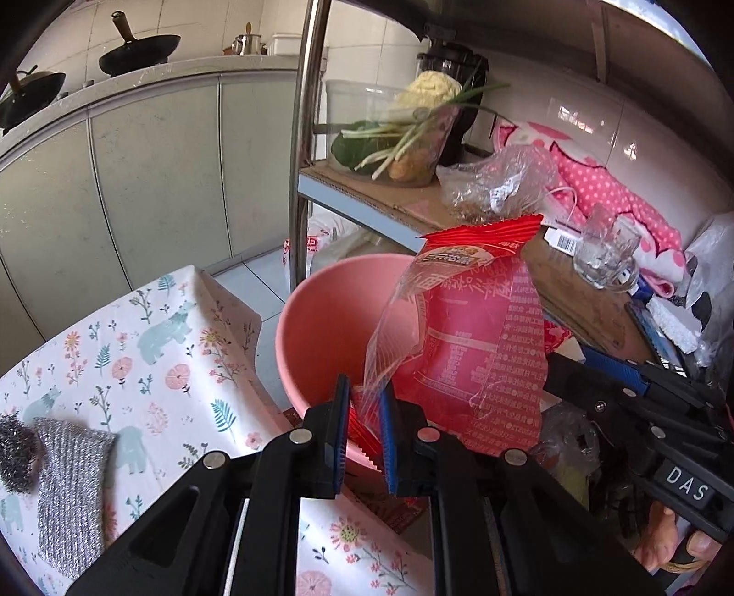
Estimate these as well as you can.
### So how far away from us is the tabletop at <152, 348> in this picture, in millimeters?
Looks like 185 mm.

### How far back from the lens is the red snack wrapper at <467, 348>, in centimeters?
Close to 12.5 cm.

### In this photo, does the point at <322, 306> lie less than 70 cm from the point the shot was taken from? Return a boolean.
true

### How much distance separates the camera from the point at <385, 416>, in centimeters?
Estimated at 9.1 cm.

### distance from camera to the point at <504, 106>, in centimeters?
The camera is 45.8 cm from the point at <504, 106>.

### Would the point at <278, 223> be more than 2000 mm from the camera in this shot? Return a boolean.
false

